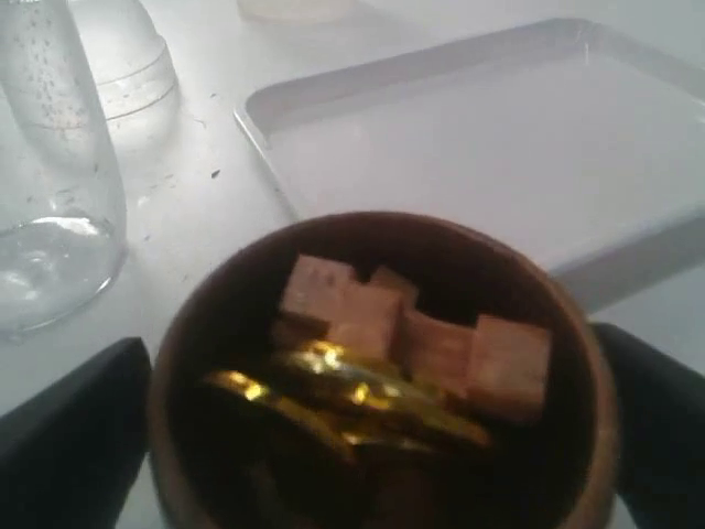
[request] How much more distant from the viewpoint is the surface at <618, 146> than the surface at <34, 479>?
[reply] 20.7 cm
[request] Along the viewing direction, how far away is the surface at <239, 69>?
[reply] 35.4 cm
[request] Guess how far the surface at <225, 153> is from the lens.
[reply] 27.5 cm
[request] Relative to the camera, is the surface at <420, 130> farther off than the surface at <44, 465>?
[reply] yes
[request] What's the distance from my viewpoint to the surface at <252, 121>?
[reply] 29.3 cm
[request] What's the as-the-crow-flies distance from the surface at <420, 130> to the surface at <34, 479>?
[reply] 25.1 cm
